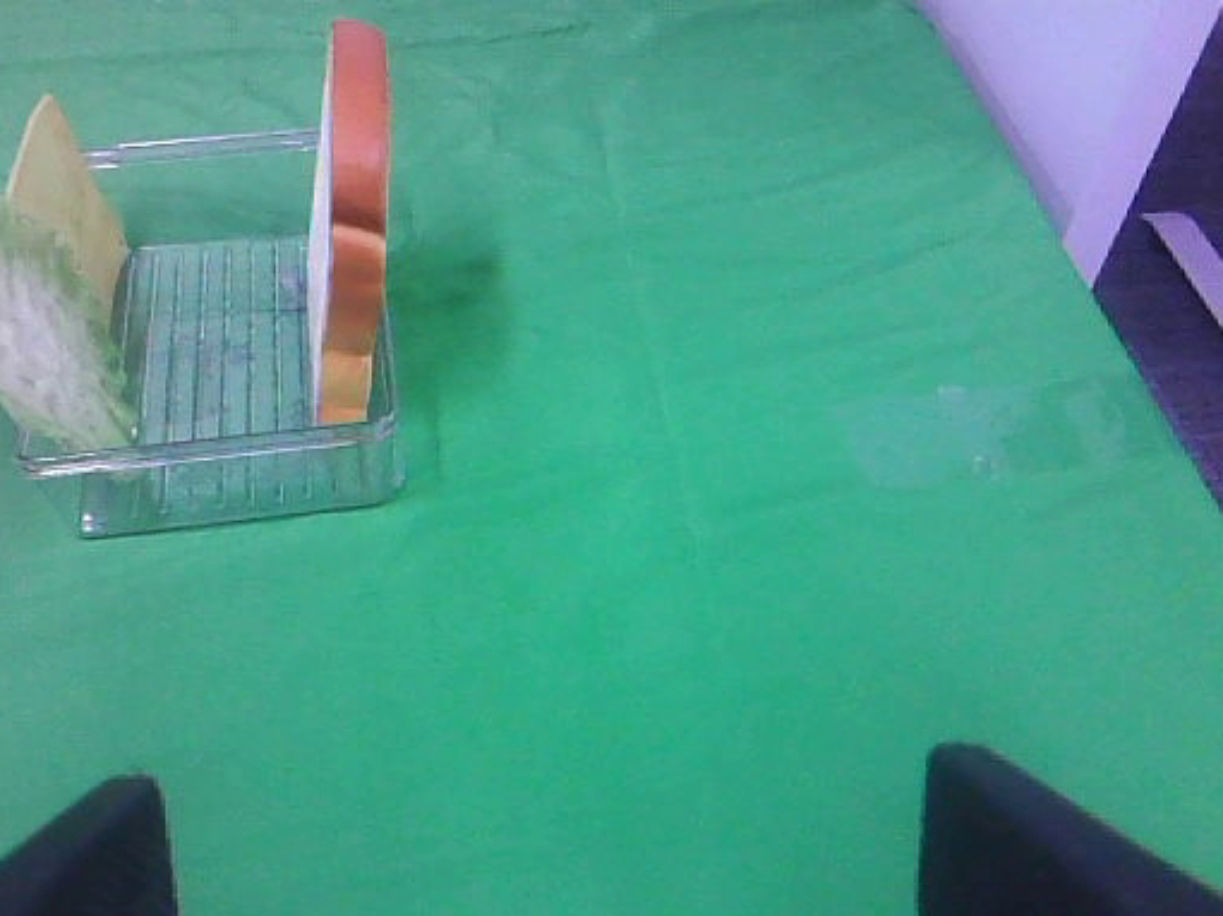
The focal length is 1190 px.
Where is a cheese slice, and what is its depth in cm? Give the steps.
Position in the image: (53, 190)
Opposite edges: (25, 136), (111, 299)
Size in pixels = √((111 − 25)² + (299 − 136)²) = 184 px
Real size ≈ 8.0 cm
Depth = focal length × real size ÷ size in pixels = 1190 × 8.0 ÷ 184 = 51.7 cm
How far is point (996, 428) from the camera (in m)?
0.484
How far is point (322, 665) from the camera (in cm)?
41.3
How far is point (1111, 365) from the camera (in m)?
0.506
